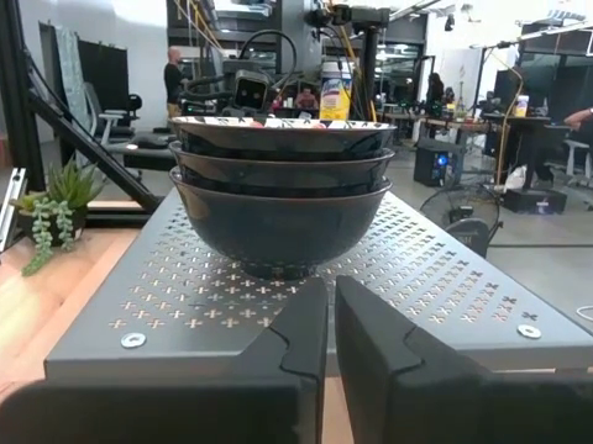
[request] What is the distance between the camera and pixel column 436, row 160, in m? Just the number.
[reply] 5.25
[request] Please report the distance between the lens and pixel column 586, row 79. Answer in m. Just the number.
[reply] 4.53
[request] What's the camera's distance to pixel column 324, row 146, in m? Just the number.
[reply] 0.16
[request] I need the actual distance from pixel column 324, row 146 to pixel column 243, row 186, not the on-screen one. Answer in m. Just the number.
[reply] 0.04
